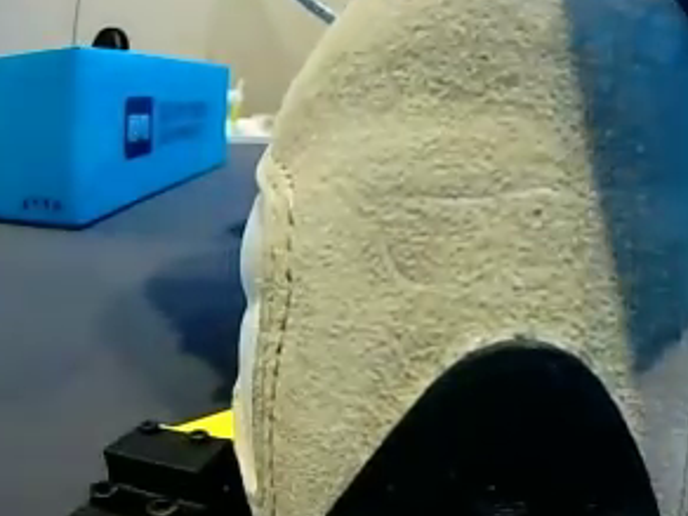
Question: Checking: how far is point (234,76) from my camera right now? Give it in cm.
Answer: 257.4 cm.

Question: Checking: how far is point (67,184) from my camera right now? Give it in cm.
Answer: 35.5 cm.

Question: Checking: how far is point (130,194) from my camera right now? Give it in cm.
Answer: 44.3 cm.

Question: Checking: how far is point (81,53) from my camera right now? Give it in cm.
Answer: 32.4 cm.

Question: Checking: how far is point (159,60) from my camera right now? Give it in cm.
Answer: 45.7 cm.

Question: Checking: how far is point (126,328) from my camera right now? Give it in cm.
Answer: 22.2 cm.

